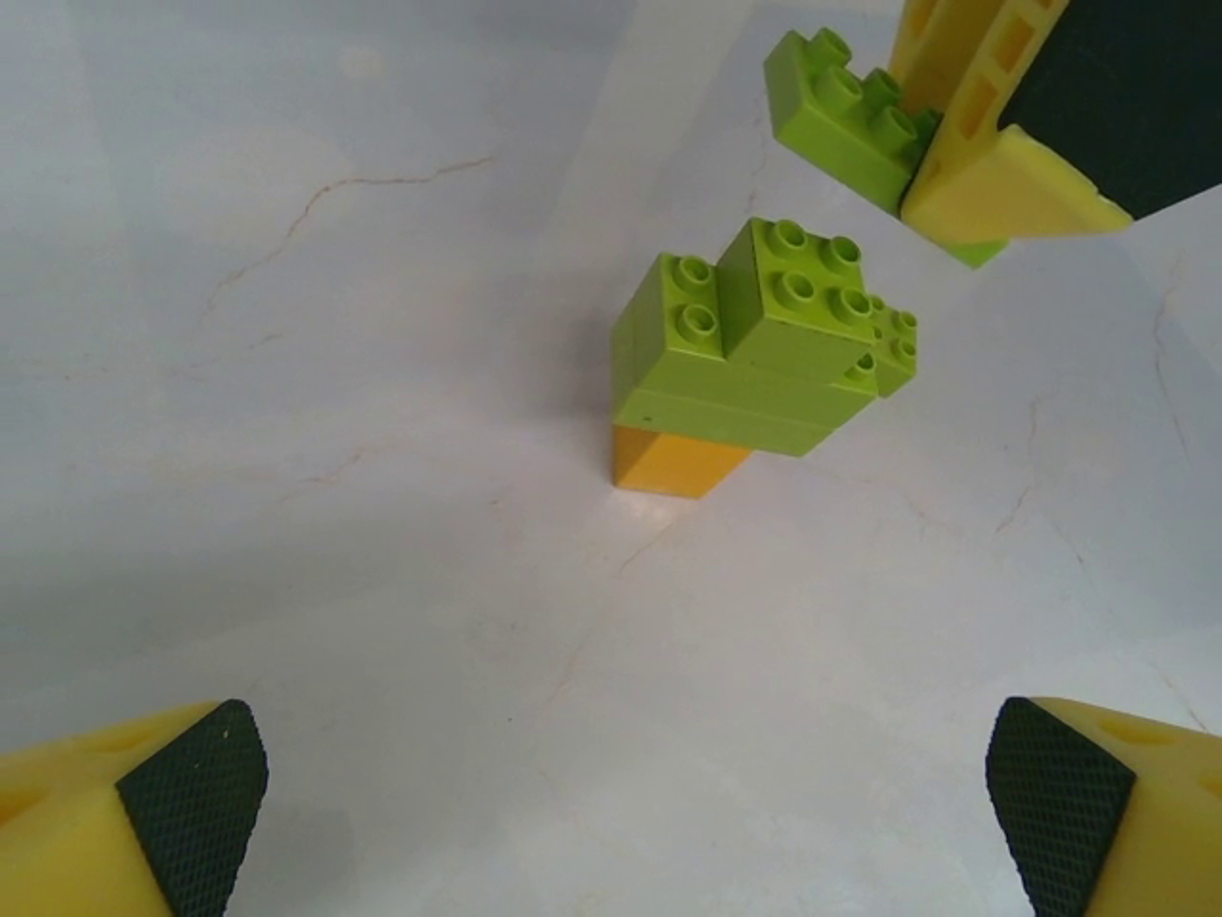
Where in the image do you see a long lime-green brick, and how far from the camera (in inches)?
x=848, y=115, 6.1 inches
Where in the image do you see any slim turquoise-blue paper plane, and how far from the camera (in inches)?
no slim turquoise-blue paper plane in this image
